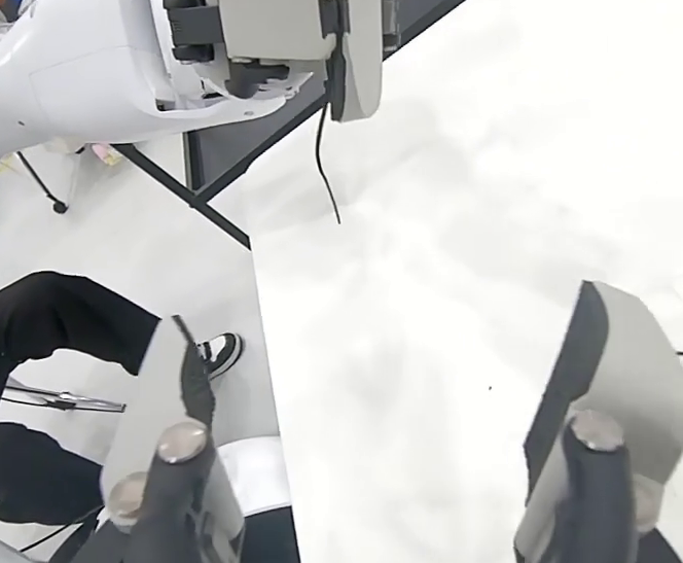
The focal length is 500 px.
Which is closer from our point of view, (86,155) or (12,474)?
(12,474)

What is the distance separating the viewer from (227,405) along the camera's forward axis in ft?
3.897

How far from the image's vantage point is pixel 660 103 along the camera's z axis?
311 millimetres

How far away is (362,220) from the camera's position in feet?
1.391

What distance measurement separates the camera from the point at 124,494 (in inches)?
3.20

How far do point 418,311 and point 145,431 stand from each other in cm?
27.2

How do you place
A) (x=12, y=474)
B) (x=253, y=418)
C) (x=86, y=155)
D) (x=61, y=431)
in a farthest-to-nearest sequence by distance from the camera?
(x=86, y=155), (x=61, y=431), (x=253, y=418), (x=12, y=474)

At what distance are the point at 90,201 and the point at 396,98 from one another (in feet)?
7.177

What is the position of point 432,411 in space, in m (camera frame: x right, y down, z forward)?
(0.056, 0.089, 0.307)

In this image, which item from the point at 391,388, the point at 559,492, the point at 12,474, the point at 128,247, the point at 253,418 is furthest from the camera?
the point at 128,247

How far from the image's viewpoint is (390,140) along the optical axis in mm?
451

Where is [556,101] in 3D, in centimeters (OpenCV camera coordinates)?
(16.4, -13.3, 36.2)

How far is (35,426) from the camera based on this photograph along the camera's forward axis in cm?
156.8

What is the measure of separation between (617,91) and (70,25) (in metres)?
0.388

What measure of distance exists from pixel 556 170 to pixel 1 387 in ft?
3.630

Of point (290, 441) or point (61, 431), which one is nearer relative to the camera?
point (290, 441)

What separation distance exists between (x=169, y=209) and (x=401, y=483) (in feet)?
5.676

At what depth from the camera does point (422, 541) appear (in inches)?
10.76

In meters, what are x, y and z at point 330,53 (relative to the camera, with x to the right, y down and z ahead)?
(-0.004, -0.064, 0.143)

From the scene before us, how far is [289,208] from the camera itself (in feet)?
1.613

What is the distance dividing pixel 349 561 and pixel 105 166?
2494 mm

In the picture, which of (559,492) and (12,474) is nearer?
(559,492)

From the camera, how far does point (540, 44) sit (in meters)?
0.398
